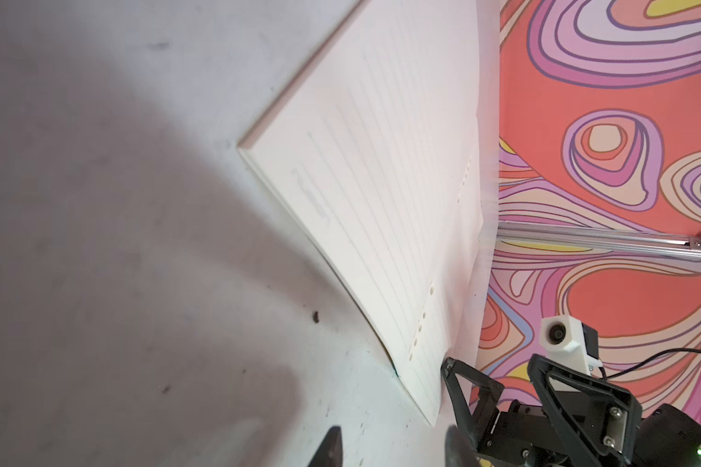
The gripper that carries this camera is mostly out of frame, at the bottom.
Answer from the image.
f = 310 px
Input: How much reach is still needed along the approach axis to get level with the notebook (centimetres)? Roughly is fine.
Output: 5 cm.
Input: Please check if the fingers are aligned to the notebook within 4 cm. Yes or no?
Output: No.
